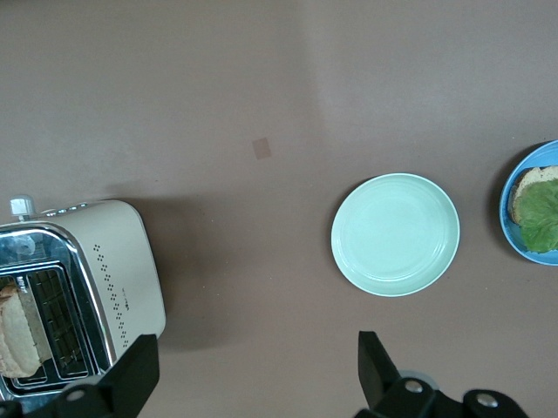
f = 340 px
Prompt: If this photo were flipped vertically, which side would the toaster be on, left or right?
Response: Left.

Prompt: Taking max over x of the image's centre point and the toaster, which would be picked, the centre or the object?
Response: The centre.

